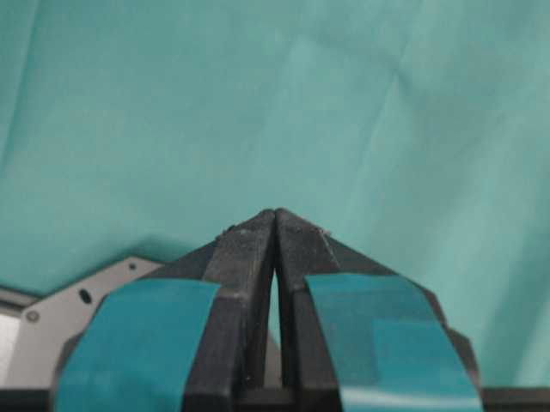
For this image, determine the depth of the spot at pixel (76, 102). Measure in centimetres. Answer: The spot at pixel (76, 102) is at a depth of 36.7 cm.
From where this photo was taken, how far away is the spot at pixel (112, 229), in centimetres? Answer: Along the camera's viewing axis, the spot at pixel (112, 229) is 39.1 cm out.
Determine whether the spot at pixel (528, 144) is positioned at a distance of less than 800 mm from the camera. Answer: yes
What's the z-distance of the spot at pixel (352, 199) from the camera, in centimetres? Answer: From where the picture was taken, the spot at pixel (352, 199) is about 40.6 cm away.
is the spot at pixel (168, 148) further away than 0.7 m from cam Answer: no
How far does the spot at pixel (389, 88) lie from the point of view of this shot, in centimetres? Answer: Measured from the camera, the spot at pixel (389, 88) is 38.9 cm away.
